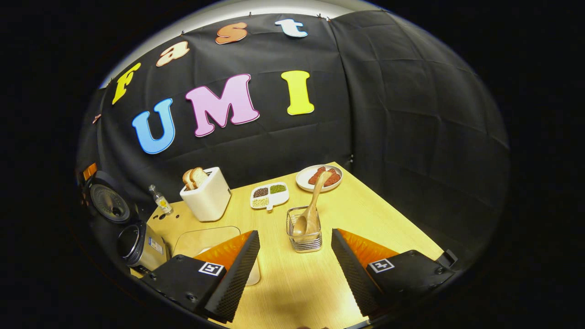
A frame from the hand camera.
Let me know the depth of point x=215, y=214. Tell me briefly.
Roughly 50.0 centimeters from the viewpoint.
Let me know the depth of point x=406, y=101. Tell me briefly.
Roughly 53.2 centimeters from the viewpoint.
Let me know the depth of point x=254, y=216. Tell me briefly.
Roughly 50.5 centimeters from the viewpoint.
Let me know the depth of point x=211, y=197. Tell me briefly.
Roughly 49.7 centimeters from the viewpoint.
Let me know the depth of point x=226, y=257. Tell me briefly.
Roughly 8.1 centimeters from the viewpoint.
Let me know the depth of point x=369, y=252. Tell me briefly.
Roughly 8.2 centimeters from the viewpoint.
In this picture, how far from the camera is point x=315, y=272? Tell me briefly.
I'd estimate 25.7 centimeters.
